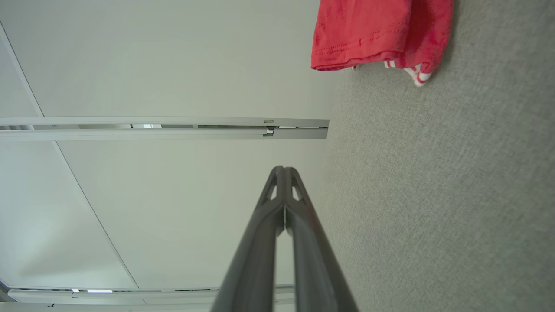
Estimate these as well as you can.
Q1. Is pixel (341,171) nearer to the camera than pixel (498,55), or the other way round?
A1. Pixel (498,55)

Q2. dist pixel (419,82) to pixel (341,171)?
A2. 19.5 centimetres

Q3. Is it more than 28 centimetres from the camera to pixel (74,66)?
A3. Yes

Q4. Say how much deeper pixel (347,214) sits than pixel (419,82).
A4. 15.4 centimetres

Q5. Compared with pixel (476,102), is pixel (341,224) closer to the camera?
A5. No

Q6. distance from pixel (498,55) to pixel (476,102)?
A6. 2.7 centimetres

